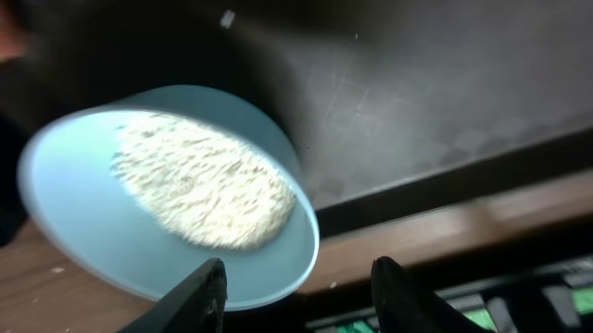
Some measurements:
Could you estimate how far pixel (430, 117) is from the camera? Tell me briefly. The z-distance from the camera to pixel (430, 117) is 0.132 m.
Could you estimate how far pixel (445, 289) is from the camera? Tell me briefly. The z-distance from the camera to pixel (445, 289) is 0.191 m.
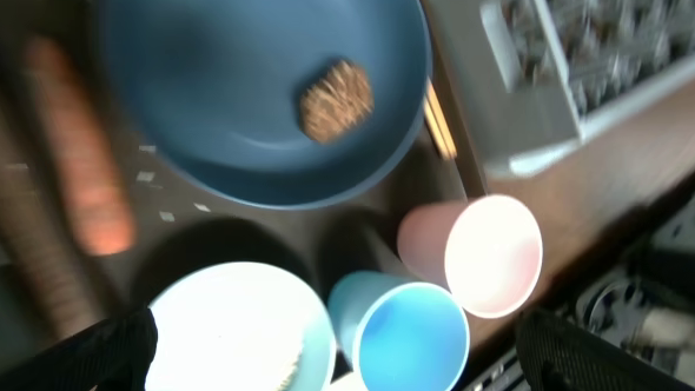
Could you estimate how far pixel (325, 364) is from the camera? Tell me briefly. The z-distance from the camera to pixel (325, 364) is 0.250 m.
Could you estimate how far pixel (421, 243) is from the camera? Tell me briefly. The z-distance from the camera to pixel (421, 243) is 0.269 m.
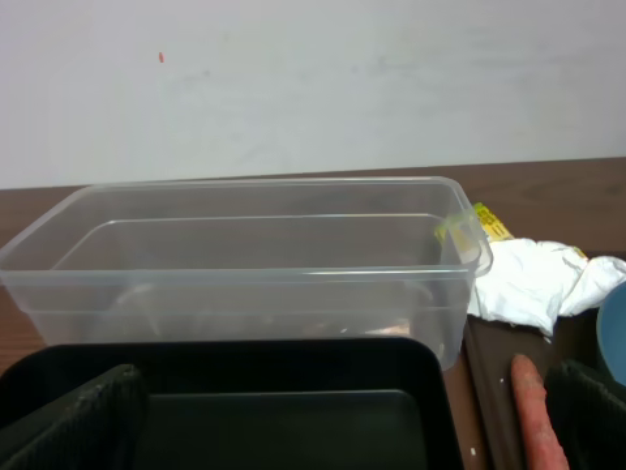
Could you estimate how far pixel (390, 248) is from the camera? Tell me briefly. The z-distance from the camera to pixel (390, 248) is 0.373 m.
Could you estimate how far pixel (377, 439) is from the camera? Tell me briefly. The z-distance from the camera to pixel (377, 439) is 0.253 m.
